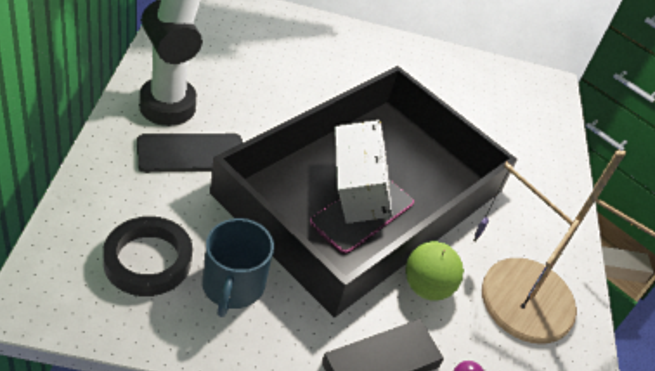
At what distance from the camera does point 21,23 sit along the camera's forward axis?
3.363 feet

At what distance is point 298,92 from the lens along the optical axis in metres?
1.29

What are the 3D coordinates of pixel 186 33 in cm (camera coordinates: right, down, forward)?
(-19.4, -21.0, 107.0)

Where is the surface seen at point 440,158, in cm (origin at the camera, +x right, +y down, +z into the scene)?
(18.5, -4.4, 124.0)

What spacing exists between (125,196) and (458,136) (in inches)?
20.29

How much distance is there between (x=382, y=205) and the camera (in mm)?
1077

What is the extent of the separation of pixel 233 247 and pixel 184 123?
0.26 meters

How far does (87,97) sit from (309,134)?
1.458ft

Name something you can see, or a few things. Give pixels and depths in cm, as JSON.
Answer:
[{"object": "box", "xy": [382, 361], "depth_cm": 94.9}, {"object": "phone", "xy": [182, 151], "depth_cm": 114.5}]

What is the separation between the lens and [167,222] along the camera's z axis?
1034 millimetres

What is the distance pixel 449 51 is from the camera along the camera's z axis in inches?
57.09

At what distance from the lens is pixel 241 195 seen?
3.428ft

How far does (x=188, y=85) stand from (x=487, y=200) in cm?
49.8

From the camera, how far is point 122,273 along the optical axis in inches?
38.27

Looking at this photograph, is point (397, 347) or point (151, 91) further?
point (151, 91)

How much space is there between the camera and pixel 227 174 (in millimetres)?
1048
